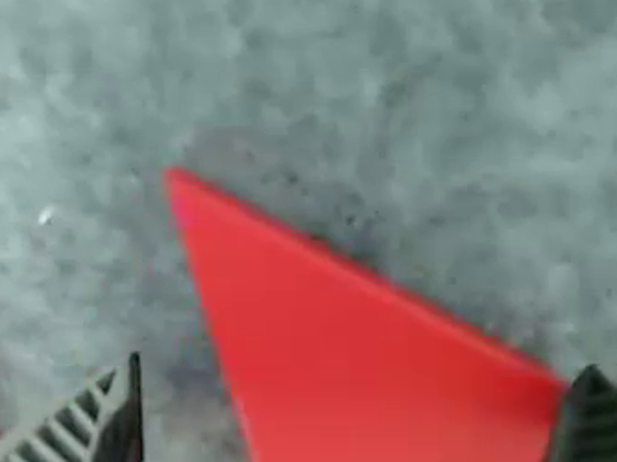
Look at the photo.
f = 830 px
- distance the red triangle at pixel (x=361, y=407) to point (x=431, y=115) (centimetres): 4.1
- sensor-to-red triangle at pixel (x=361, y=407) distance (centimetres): 11.6
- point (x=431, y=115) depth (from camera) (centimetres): 11.5
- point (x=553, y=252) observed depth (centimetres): 12.3
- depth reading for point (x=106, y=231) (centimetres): 11.3
